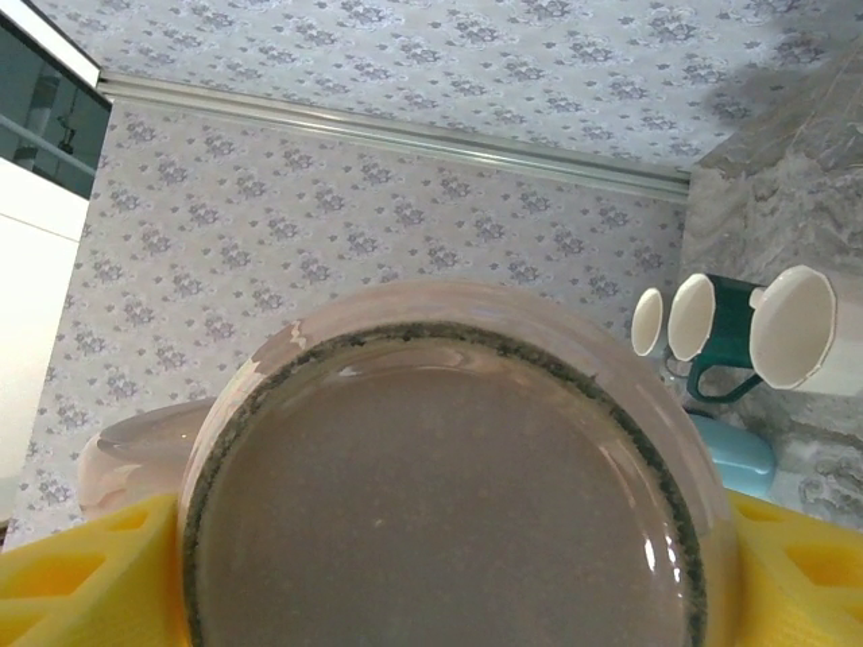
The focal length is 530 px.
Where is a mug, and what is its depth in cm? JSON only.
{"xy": [807, 320], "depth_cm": 35.9}
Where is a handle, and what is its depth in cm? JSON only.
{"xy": [699, 367], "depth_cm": 48.1}
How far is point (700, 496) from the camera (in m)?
0.070
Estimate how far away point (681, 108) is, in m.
0.659
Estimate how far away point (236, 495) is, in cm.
7.7
